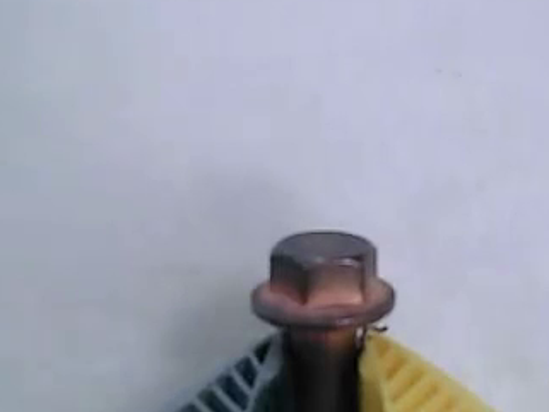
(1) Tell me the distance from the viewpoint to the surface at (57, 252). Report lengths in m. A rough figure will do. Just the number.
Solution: 0.15
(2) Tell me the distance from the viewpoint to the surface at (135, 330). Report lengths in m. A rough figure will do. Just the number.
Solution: 0.14
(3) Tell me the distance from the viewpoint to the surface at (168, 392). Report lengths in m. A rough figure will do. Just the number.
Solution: 0.14
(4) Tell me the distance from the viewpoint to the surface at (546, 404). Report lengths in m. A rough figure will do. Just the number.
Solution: 0.14
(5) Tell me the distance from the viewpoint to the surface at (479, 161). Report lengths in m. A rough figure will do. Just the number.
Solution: 0.14
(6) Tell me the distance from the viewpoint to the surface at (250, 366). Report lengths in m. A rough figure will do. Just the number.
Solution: 0.12
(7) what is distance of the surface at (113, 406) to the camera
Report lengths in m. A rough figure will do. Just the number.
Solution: 0.14
